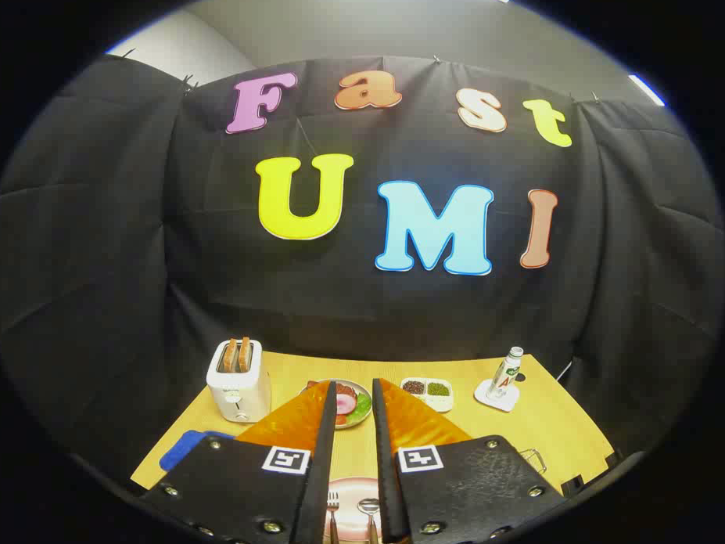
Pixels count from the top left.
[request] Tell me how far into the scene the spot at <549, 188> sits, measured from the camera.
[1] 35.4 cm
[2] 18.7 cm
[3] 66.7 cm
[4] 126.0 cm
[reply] [3] 66.7 cm
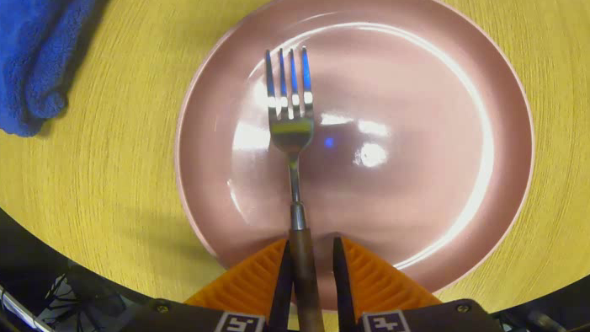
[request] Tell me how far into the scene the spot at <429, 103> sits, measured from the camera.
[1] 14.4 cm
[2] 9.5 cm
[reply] [1] 14.4 cm
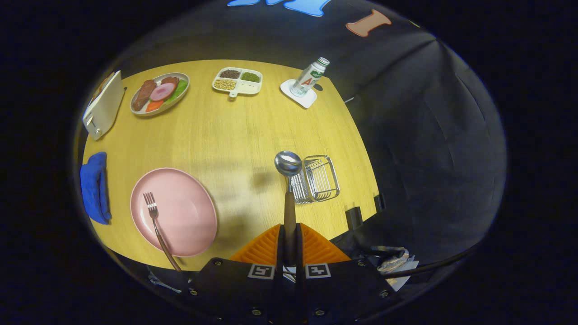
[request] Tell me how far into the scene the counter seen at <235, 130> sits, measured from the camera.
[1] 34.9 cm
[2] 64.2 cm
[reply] [1] 34.9 cm
